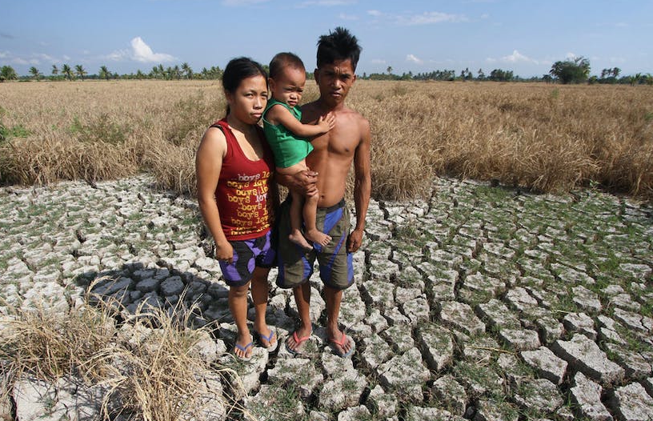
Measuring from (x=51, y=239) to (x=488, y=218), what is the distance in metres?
4.49

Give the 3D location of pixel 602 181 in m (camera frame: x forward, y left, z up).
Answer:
(5.17, -3.79, 0.40)

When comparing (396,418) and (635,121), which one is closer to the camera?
(396,418)

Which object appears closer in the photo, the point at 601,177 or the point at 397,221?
the point at 397,221

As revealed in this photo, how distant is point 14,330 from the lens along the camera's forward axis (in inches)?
80.8

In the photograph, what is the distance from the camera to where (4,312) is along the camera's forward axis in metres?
2.47

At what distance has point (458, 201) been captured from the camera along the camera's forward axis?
4.63 m

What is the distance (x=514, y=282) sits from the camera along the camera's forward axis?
3.04m

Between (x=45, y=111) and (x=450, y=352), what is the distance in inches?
415

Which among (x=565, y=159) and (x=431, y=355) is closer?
(x=431, y=355)

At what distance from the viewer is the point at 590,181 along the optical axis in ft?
16.6

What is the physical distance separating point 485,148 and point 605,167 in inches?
61.4

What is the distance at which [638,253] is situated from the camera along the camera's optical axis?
3.50m

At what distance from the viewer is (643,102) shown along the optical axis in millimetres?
13039

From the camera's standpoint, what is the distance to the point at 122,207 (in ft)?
13.7

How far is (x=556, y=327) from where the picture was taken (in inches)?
100

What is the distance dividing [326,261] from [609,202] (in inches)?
172

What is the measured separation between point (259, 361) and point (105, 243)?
2158mm

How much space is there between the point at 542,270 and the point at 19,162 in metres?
6.04

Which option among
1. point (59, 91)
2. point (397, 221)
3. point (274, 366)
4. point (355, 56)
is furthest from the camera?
point (59, 91)

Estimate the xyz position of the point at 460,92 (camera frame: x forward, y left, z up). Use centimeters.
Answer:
(1803, -647, 570)

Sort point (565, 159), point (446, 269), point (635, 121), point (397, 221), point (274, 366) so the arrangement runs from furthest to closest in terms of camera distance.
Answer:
point (635, 121) → point (565, 159) → point (397, 221) → point (446, 269) → point (274, 366)

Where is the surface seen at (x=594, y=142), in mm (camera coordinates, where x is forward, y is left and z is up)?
(6079, -4344, 1107)
